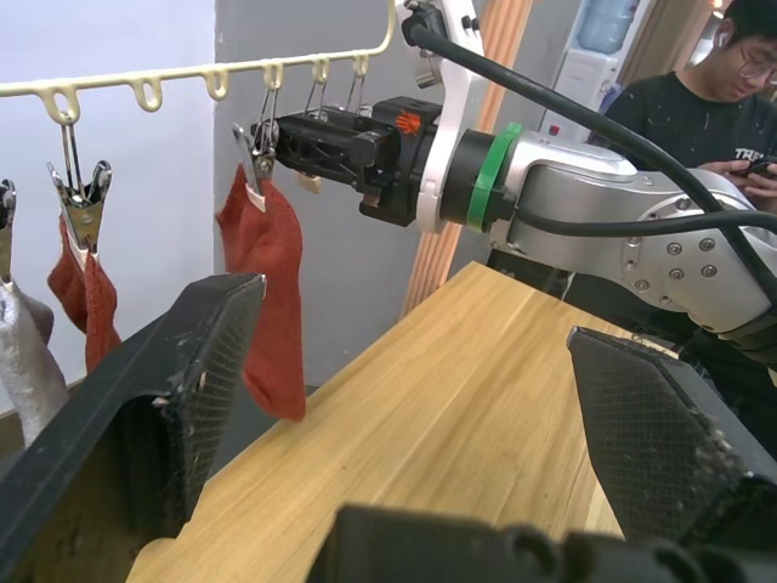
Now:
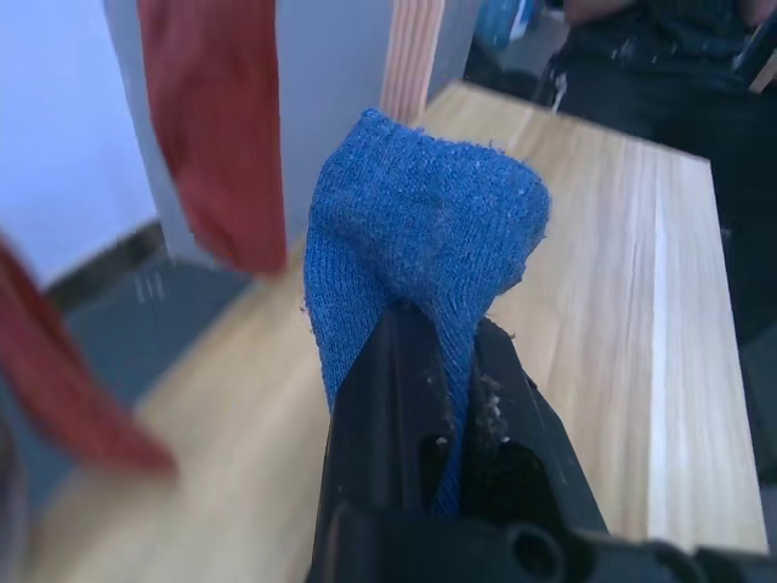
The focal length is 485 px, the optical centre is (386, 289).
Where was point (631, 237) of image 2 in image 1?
hidden
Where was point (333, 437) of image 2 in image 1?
on the gripper
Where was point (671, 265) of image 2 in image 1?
hidden
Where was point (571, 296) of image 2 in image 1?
[531, 455]
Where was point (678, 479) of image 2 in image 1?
out of view
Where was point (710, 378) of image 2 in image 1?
hidden
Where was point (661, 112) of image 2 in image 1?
hidden
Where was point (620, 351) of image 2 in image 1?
[559, 505]
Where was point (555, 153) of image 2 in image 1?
[546, 330]
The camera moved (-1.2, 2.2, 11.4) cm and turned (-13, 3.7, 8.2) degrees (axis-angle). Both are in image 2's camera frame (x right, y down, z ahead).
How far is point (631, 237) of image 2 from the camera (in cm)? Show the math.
Same point in image 1: hidden, so can't triangulate
Depth ≈ 34.2 cm
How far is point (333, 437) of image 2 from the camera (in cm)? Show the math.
Same point in image 1: it moves with the camera, so can't triangulate
Depth ≈ 6.4 cm
